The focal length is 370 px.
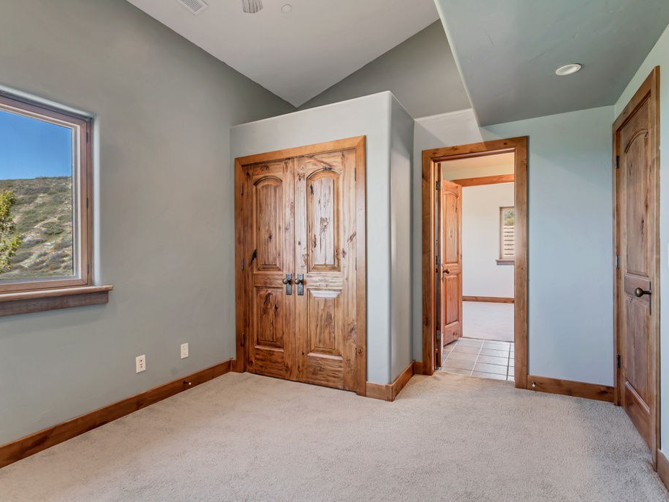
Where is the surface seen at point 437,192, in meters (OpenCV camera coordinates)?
(1.03, -0.58, 3.73)

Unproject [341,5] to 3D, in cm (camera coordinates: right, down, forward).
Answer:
(6, -204, 308)

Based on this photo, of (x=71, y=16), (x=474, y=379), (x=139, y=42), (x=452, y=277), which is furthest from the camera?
(x=452, y=277)

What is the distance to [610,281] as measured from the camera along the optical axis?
2781 mm

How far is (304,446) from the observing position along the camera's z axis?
7.11ft

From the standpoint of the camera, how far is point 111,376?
2.50 m

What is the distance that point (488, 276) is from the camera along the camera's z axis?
8.19 m

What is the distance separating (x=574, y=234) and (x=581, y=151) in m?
0.64

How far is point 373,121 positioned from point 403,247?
105 centimetres

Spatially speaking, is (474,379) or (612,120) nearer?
(612,120)

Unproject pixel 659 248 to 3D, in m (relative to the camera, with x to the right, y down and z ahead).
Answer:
(1.66, -0.01, 1.90)

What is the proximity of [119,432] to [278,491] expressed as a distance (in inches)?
48.6

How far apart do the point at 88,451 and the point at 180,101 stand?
8.31ft

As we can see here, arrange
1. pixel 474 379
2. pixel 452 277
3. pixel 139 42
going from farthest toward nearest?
pixel 452 277, pixel 474 379, pixel 139 42

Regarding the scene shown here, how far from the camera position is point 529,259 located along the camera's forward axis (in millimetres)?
3034

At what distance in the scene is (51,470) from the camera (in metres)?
1.94

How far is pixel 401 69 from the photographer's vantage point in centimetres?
396

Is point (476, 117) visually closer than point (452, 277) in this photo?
Yes

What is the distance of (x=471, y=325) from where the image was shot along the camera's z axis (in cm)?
578

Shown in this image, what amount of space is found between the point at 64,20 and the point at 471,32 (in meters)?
2.38

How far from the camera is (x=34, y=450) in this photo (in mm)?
2094

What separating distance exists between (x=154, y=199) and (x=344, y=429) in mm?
2134
